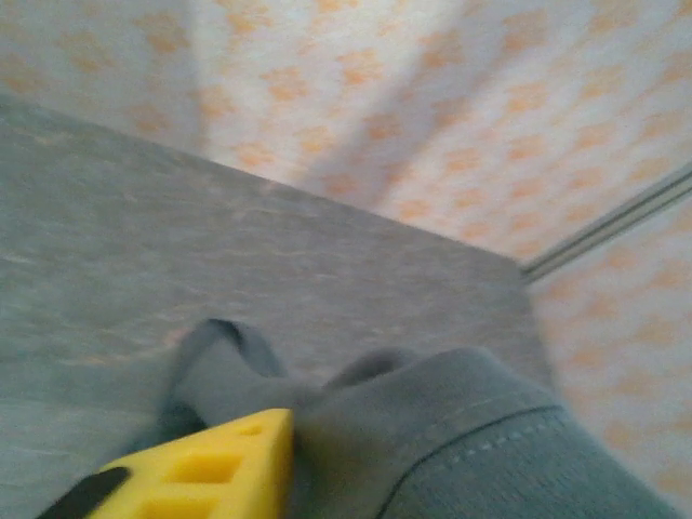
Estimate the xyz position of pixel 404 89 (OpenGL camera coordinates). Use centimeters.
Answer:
(8.1, 21.7, -53.5)

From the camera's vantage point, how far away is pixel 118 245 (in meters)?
0.483

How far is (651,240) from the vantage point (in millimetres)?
717

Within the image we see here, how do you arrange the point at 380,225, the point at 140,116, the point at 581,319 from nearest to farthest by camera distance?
1. the point at 140,116
2. the point at 380,225
3. the point at 581,319

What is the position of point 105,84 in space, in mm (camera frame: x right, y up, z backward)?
(-283, 211, -506)

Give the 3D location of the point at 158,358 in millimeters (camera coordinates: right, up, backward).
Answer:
(-191, -103, -443)

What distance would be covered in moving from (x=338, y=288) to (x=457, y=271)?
26.2cm

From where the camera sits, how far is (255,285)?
1.785 ft

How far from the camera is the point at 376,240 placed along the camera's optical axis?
700 mm

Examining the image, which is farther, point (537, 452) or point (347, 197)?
point (347, 197)

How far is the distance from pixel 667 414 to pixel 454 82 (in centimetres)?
59.1

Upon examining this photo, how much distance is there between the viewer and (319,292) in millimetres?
590

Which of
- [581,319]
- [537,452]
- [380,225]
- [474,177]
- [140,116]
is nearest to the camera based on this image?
[537,452]

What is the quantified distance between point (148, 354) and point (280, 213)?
0.899 ft

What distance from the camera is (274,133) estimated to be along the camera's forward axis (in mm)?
581

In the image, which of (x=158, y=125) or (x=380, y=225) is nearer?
(x=158, y=125)

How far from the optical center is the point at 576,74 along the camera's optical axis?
0.527m

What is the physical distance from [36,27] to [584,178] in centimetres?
76.9

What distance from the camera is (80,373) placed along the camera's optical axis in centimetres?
40.2

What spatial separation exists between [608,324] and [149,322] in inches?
29.29

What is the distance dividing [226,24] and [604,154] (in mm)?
568

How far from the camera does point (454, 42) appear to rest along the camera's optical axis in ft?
1.596

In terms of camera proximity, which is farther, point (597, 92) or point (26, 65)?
point (597, 92)
